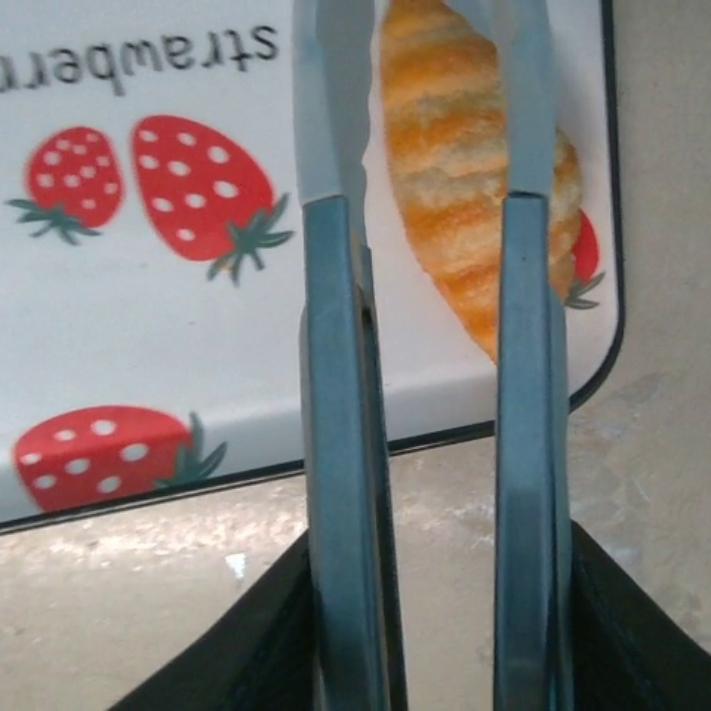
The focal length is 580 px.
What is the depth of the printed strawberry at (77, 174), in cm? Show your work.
Real span ≈ 4.0 cm
Opposite edges: (49, 230), (99, 132)
Span in the image = √((99 - 49)² + (230 - 132)²) = 110 px
Depth = focal length · real span / span in the image = 580 · 4.0 / 110 = 21.1 cm
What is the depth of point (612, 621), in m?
0.06
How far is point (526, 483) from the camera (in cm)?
7.8
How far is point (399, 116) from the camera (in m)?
0.20
